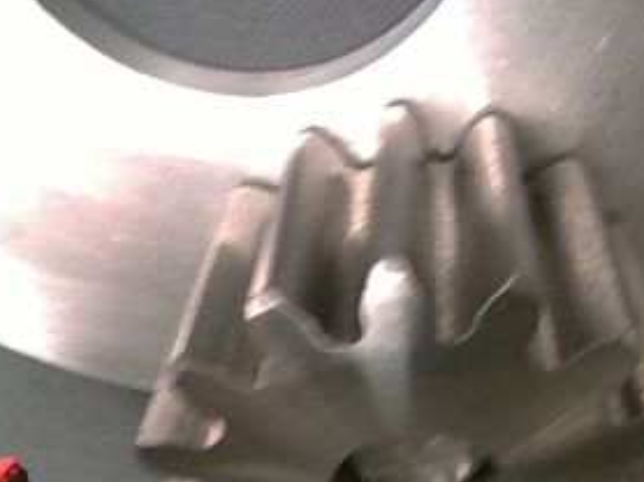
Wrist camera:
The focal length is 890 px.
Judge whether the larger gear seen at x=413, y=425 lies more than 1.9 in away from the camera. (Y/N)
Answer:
Y.
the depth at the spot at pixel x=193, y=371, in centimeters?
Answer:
7.5 cm.
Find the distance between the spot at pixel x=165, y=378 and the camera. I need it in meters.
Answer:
0.082 m.
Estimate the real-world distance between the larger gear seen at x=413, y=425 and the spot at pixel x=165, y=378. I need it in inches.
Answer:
0.9 in.
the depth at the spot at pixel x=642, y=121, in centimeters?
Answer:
9.0 cm.
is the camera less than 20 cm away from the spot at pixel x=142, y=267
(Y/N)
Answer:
Y.
